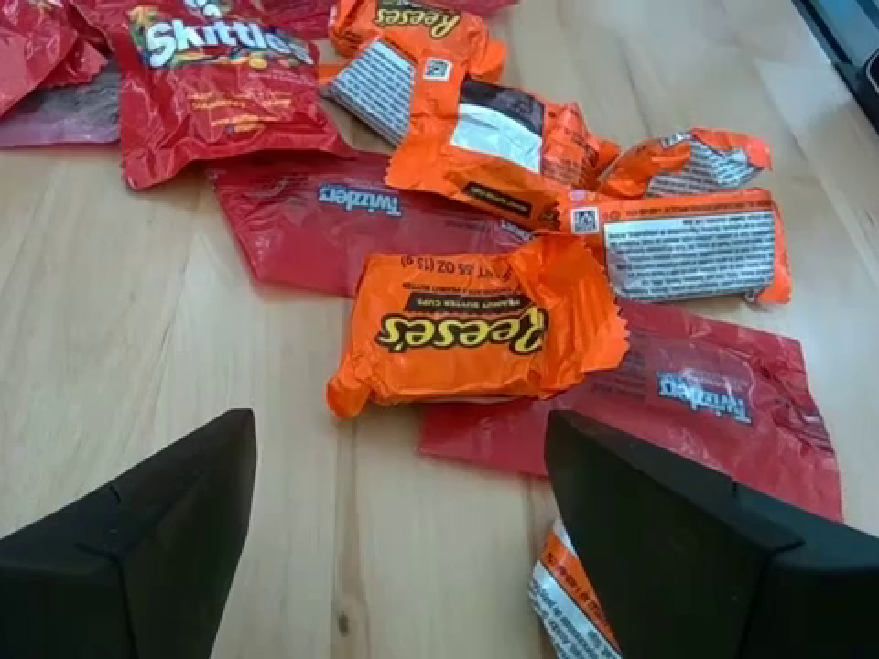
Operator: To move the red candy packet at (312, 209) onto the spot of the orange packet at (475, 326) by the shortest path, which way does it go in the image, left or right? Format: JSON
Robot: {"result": "right"}
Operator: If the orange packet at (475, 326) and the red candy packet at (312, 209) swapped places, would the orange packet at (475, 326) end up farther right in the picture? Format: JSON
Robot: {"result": "no"}
